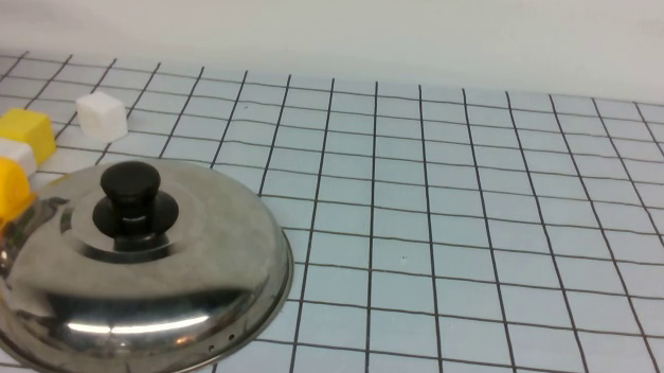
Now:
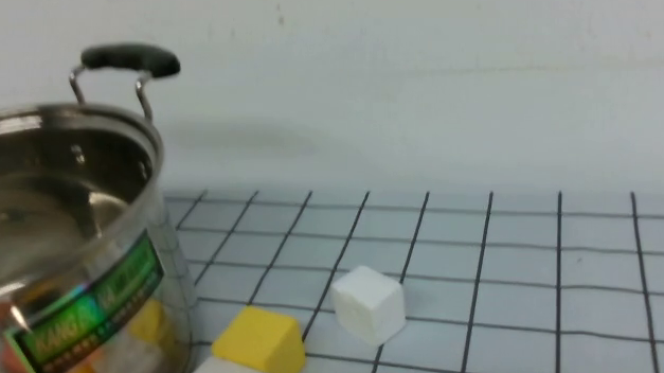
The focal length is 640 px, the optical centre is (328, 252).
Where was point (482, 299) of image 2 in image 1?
[181, 123]
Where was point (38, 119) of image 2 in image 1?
out of view
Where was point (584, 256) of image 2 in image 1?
[249, 105]
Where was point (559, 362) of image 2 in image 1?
[217, 154]
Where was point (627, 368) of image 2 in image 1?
[253, 157]
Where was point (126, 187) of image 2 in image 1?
out of view
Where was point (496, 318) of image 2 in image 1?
[187, 133]
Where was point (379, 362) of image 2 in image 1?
[107, 151]
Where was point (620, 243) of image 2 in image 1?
[273, 100]
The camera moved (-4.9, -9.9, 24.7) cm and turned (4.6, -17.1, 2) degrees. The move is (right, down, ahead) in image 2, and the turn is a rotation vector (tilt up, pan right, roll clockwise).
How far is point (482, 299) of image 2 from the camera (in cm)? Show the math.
Same point in image 1: (181, 123)
Lens distortion: small
With the camera's turn undone = (181, 123) rotated by (-4.6, 17.1, -2) degrees = (372, 180)
Parallax in y = 180 − 299 = -119 px
Pixels from centre = 180 − 252 = -72 px
Depth = (focal length × move down − pixels from centre × move ahead) / parallax = (640 × (-9.9) − (-72) × 24.7) / (-119) = (-6336 − (-1778.4)) / (-119) = -4557.6 / (-119) = 38.3 cm
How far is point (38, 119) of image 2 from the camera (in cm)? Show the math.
Same point in image 1: out of view, so can't triangulate
Depth by eye ≈ 40.9 cm
